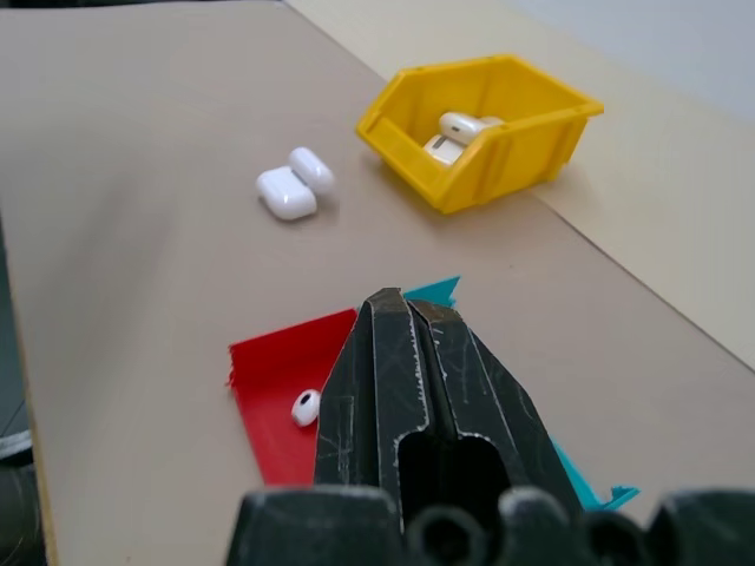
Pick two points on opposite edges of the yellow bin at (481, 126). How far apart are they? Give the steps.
Actual span ≈ 16.0 cm
Edge pixels: (407, 69), (548, 179)
Apparent span = √((548 − 407)² + (179 − 69)²) = 179 px
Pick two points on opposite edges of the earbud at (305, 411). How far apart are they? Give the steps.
Actual span ≈ 1.9 cm
Edge pixels: (303, 426), (308, 389)
Apparent span = √((308 − 303)² + (426 − 389)²) = 37 px
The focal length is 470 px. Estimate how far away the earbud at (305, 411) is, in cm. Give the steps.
Depth = focal length × actual span ÷ apparent span = 470 × 1.9 ÷ 37 = 24.1 cm
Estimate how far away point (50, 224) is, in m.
0.319
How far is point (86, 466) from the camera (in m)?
0.213
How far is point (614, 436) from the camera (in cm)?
25.3
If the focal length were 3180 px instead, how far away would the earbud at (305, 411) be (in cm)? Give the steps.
Depth = focal length × actual span ÷ apparent span = 3180 × 1.9 ÷ 37 = 163.3 cm
